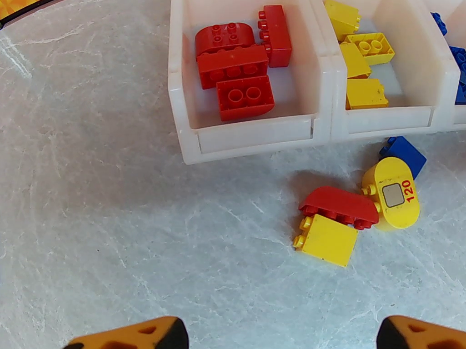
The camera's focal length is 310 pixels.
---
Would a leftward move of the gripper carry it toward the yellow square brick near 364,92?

No.

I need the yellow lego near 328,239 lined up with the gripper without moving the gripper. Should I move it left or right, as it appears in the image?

left

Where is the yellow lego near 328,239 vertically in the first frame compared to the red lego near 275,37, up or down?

down

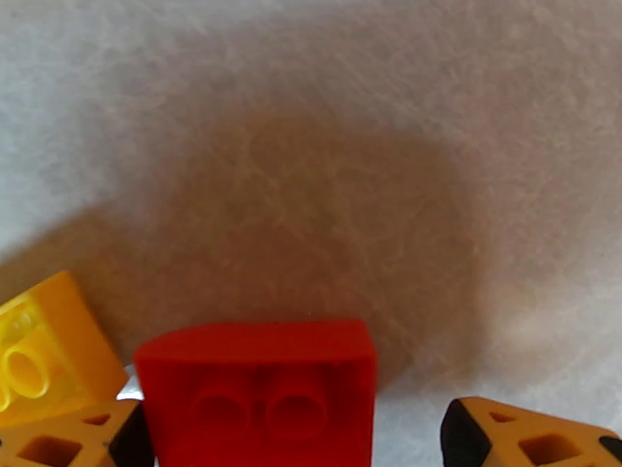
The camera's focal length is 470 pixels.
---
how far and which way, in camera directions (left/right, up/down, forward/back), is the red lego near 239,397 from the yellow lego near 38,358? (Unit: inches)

1.8 to the right, then 0.1 down, then 0.1 back

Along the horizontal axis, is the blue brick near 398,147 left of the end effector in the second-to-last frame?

No.

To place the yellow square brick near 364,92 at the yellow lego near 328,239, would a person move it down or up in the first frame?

down

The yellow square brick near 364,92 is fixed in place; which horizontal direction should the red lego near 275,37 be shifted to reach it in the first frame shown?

right

